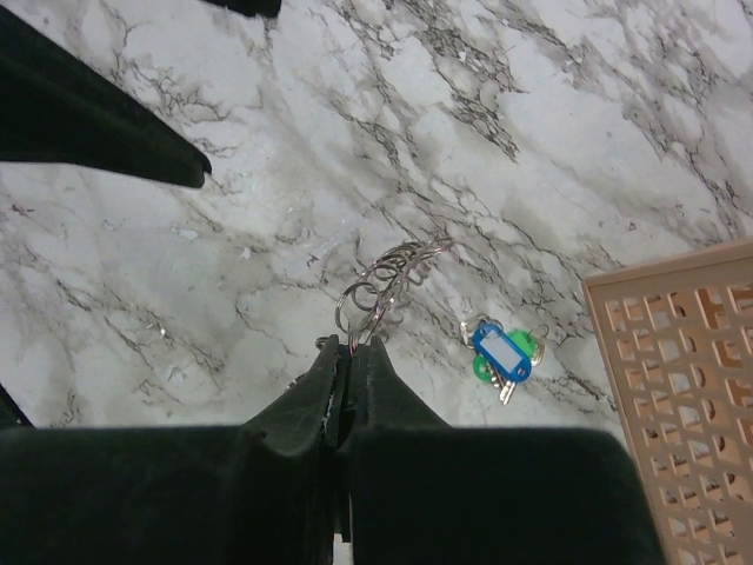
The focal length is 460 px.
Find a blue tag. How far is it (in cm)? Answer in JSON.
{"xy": [492, 341], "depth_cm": 32.4}
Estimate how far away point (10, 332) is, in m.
0.300
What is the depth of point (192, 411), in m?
0.306
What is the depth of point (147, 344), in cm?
30.7
